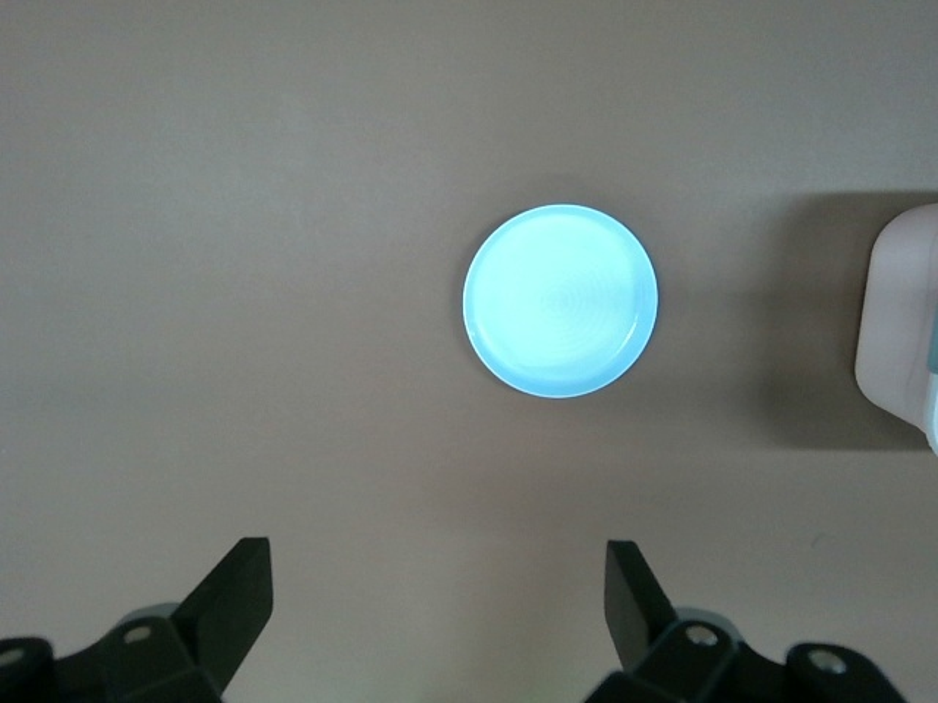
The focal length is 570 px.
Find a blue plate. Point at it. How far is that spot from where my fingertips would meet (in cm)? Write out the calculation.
Where the fingertips would meet: pixel (438, 572), depth ≈ 16.4 cm
Blue plate: pixel (560, 300), depth ≈ 55.8 cm
Forward = object depth − fingertip depth = 55.8 − 16.4 = 39.4 cm
Right of the fingertips ≈ 9.6 cm
Down from the fingertips ≈ -11.8 cm
Distance = √(forward² + right² + down²) = √(39.4² + 9.6² + (-11.8)²) = 42.2 cm
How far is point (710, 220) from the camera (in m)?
0.54
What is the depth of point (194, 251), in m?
0.56
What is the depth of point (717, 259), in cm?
55.1
